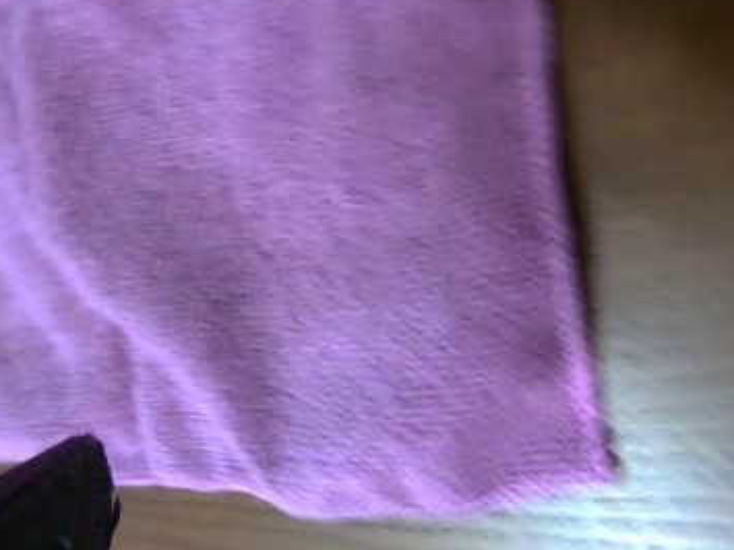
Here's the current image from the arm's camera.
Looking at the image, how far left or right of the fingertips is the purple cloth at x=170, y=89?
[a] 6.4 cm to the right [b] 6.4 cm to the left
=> b
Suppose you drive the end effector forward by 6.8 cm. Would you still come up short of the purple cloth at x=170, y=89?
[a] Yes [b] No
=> a
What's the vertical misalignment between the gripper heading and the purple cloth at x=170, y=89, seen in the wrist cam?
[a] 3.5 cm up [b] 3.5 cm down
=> a
